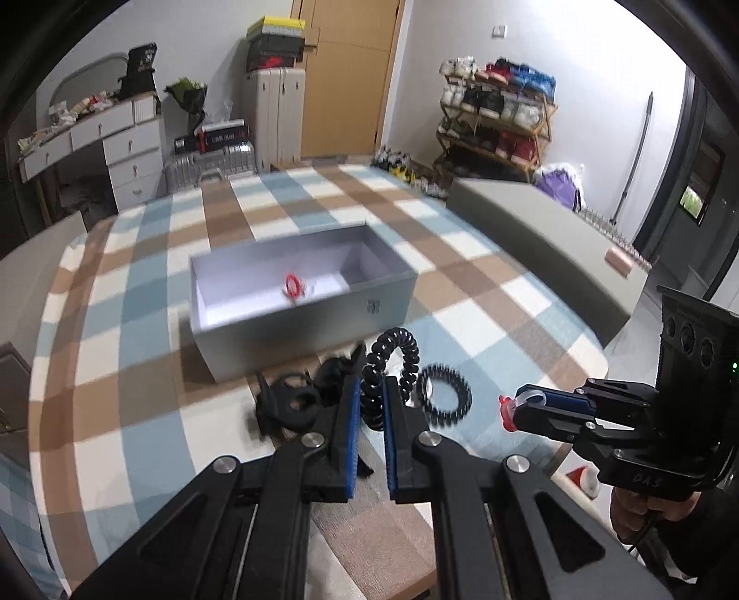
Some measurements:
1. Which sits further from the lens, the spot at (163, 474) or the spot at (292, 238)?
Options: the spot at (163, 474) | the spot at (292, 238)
the spot at (292, 238)
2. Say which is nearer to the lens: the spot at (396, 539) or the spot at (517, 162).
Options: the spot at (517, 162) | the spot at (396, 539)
the spot at (396, 539)
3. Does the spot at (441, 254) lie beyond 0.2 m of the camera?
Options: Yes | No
Yes
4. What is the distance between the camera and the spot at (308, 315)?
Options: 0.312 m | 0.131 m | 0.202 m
0.202 m
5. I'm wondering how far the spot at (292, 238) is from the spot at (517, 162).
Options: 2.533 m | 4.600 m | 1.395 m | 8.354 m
1.395 m
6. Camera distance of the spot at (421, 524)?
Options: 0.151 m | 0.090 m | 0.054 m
0.151 m
